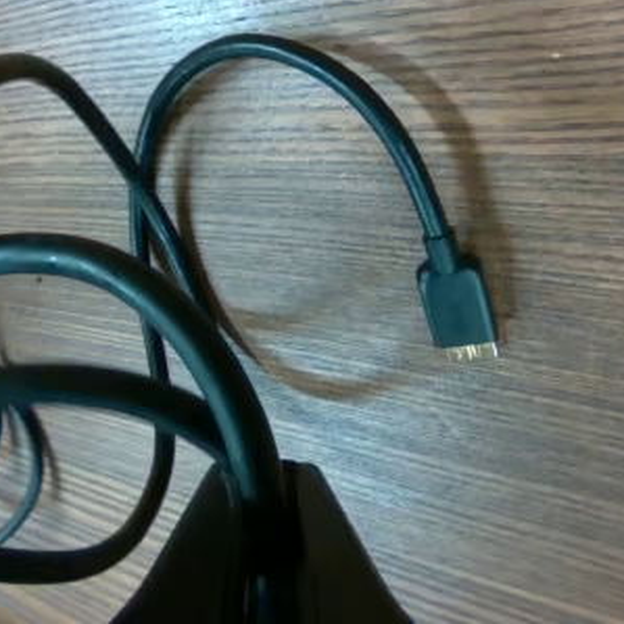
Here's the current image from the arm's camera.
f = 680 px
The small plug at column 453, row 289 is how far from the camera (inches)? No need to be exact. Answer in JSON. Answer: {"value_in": 6}
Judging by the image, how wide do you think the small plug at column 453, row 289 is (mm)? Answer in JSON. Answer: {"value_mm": 15}
